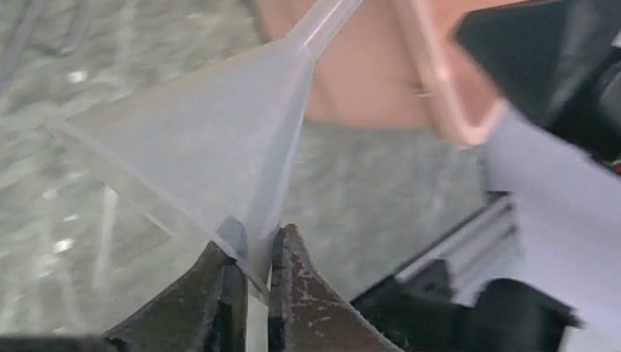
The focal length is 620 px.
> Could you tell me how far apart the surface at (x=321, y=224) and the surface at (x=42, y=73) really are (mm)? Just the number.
254
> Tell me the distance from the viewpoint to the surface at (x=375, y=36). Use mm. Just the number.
380
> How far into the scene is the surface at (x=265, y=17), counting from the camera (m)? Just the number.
0.439
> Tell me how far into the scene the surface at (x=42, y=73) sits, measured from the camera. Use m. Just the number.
0.327
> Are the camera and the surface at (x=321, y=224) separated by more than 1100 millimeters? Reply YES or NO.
NO.
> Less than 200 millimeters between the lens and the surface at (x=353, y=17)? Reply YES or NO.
NO.
